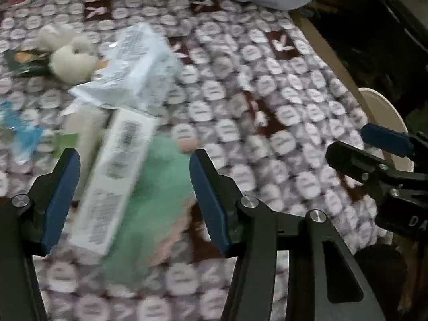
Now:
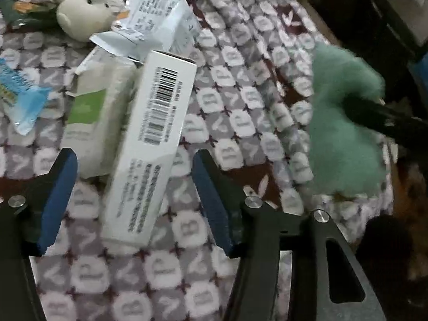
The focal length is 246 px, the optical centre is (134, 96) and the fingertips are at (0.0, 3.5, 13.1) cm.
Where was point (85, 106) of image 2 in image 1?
[66, 144]
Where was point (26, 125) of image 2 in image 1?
[23, 157]
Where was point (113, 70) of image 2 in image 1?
[87, 117]
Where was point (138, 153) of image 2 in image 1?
[103, 185]
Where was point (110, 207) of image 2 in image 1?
[79, 224]
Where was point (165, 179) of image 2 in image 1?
[125, 204]
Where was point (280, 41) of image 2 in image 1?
[267, 69]
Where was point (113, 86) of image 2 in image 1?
[83, 131]
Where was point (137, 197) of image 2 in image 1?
[98, 217]
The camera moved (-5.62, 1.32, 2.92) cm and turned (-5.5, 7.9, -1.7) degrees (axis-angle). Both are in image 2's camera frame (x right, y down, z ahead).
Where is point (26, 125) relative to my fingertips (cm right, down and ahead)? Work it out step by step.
Same point in image 1: (23, 157)
Lens distortion: too large to triangulate
Depth by eye: about 18.0 cm
Right of the camera: about -8.5 cm
Down from the camera: about 2.4 cm
Offset = (right, down, depth) - fingertips = (-8.5, 2.4, 18.0) - (0.0, 3.5, 13.1) = (-8.5, -1.1, 4.9) cm
Would closing now pinch that exact spot? no
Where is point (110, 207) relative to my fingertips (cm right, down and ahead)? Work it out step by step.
Same point in image 1: (79, 224)
Lens distortion: too large to triangulate
Depth by eye: about 11.2 cm
Right of the camera: about -1.2 cm
Down from the camera: about 5.5 cm
Offset = (right, down, depth) - fingertips = (-1.2, 5.5, 11.2) - (0.0, 3.5, 13.1) = (-1.2, 2.0, -1.9) cm
Would closing now pinch that exact spot? maybe
